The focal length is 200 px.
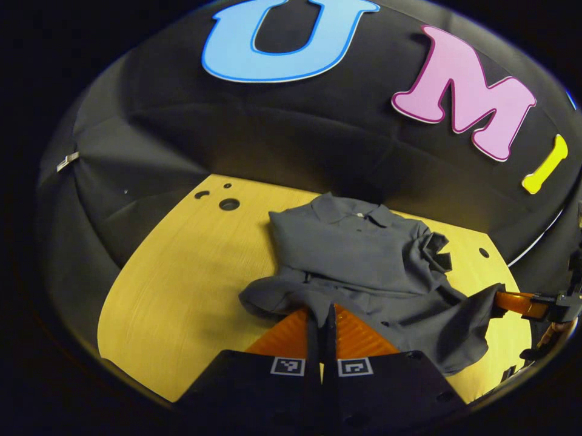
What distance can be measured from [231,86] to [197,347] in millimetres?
524

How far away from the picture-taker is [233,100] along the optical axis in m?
0.326

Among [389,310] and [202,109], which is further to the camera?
[202,109]

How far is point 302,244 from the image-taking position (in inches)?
13.25

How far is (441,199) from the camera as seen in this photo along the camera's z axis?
0.426 metres

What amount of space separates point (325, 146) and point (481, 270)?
611mm

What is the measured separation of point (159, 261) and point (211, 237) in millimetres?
138

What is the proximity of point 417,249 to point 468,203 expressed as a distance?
0.292 m

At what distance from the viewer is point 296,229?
35.4cm

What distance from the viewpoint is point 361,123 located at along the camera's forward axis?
0.322 m

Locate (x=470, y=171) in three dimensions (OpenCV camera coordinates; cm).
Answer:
(43.6, -14.0, 31.4)

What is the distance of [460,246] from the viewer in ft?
1.409

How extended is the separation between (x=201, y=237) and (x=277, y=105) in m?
0.350

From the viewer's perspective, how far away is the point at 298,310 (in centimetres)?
12.7

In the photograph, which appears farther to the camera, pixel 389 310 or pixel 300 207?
pixel 300 207

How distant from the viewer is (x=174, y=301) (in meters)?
0.267

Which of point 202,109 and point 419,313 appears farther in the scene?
point 202,109

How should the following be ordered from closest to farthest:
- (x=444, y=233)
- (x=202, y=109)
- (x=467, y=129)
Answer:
(x=467, y=129)
(x=202, y=109)
(x=444, y=233)

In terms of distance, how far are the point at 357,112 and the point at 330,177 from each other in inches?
8.21

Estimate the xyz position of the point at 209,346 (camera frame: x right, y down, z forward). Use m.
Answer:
(-0.136, 0.216, 0.214)

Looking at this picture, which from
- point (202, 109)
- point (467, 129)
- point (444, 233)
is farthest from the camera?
point (444, 233)

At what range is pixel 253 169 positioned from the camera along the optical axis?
515 mm

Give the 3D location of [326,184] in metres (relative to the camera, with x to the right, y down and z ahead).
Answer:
(0.093, -0.101, 0.505)
